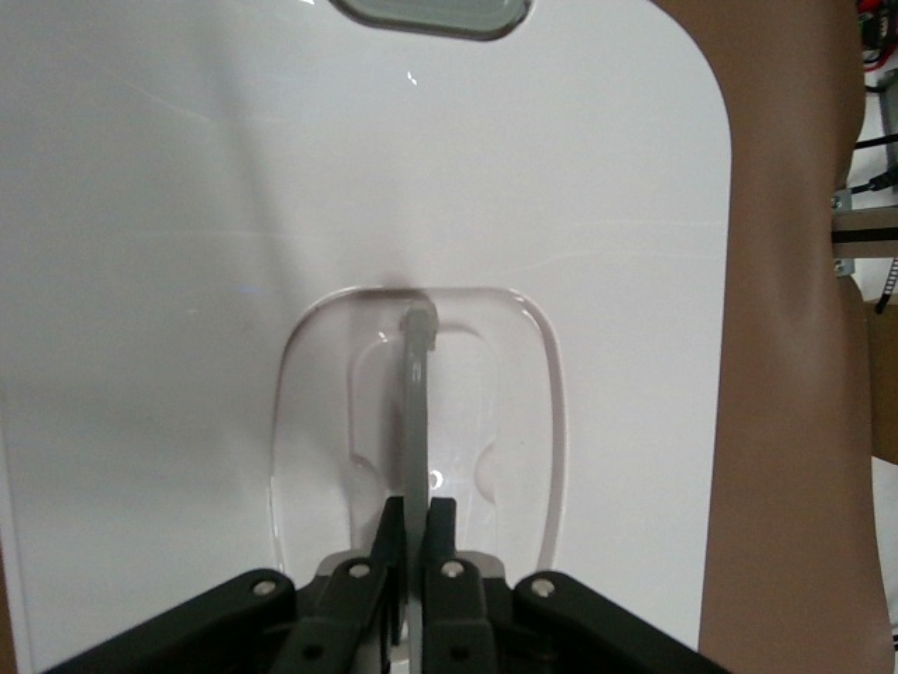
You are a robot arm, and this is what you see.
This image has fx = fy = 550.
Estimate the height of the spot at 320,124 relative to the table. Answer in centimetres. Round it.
It's 0 cm up.
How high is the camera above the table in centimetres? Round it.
The camera is at 16 cm.
